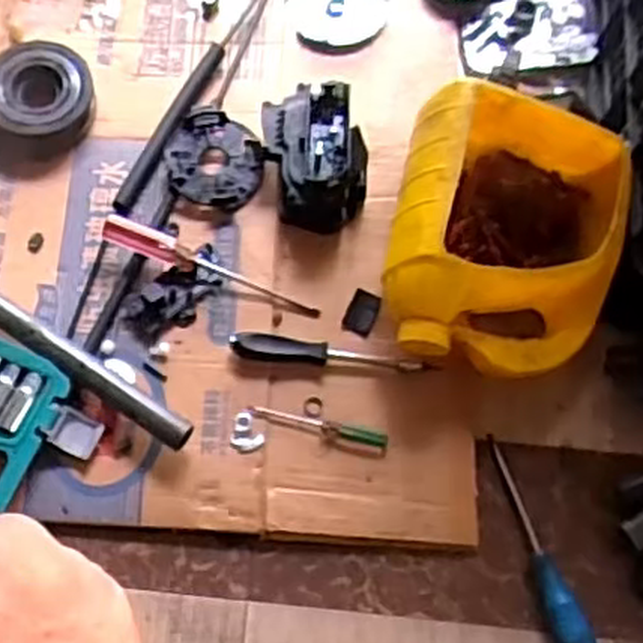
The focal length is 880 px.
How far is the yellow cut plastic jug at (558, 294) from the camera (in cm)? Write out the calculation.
Edges: (545, 102), (478, 371)
Physical size across the line of sight ≈ 22.6 cm
Size in the image = √((545 - 478)² + (371 - 102)²) = 277 px
Depth = focal length · physical size / size in the image = 880 · 22.6 / 277 = 71.8 cm
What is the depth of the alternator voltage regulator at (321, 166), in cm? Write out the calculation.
Edges: (302, 83), (336, 232)
Physical size across the line of sight ≈ 13.4 cm
Size in the image = √((336 - 302)² + (232 - 83)²) = 153 px
Depth = focal length · physical size / size in the image = 880 · 13.4 / 153 = 77.1 cm
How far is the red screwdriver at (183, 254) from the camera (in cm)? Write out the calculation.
Edges: (103, 224), (319, 310)
Physical size across the line of sight ≈ 20.3 cm
Size in the image = √((319 - 103)² + (310 - 224)²) = 232 px
Depth = focal length · physical size / size in the image = 880 · 20.3 / 232 = 77.0 cm
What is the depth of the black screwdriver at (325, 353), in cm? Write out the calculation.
Edges: (228, 341), (426, 368)
Physical size across the line of sight ≈ 16.7 cm
Size in the image = √((426 - 228)² + (368 - 341)²) = 200 px
Depth = focal length · physical size / size in the image = 880 · 16.7 / 200 = 73.5 cm
